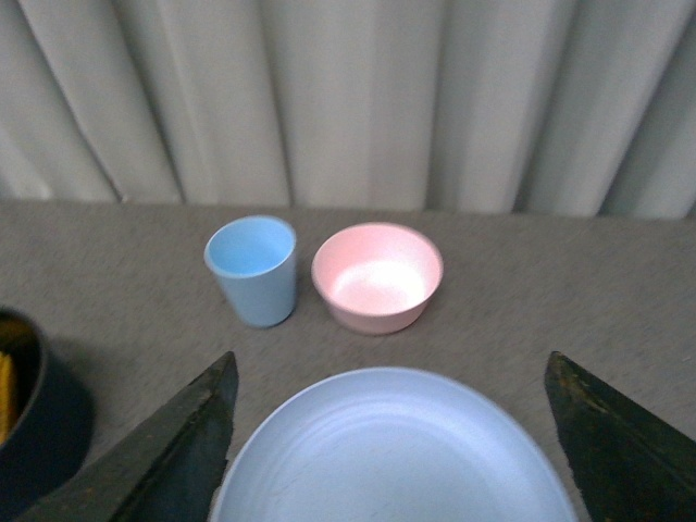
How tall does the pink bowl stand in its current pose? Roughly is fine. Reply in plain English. As it sits, the pink bowl is 2 inches tall.
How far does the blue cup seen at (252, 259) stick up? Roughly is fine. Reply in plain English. The blue cup seen at (252, 259) stands 3 inches high.
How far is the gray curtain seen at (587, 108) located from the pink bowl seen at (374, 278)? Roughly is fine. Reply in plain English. The distance separating the gray curtain seen at (587, 108) and the pink bowl seen at (374, 278) is roughly 11 inches.
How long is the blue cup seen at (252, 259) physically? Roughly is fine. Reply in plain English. The true length of the blue cup seen at (252, 259), not its pixel size, is 4 inches.
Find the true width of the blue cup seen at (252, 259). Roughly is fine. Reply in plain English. The estimated width of the blue cup seen at (252, 259) is 3 inches.
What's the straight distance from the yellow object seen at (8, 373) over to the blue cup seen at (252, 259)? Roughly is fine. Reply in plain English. The distance separating the yellow object seen at (8, 373) and the blue cup seen at (252, 259) is roughly 9 inches.
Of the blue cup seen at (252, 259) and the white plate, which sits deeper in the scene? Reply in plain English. Between the blue cup seen at (252, 259) and the white plate, the object deeper in the scene is the blue cup.
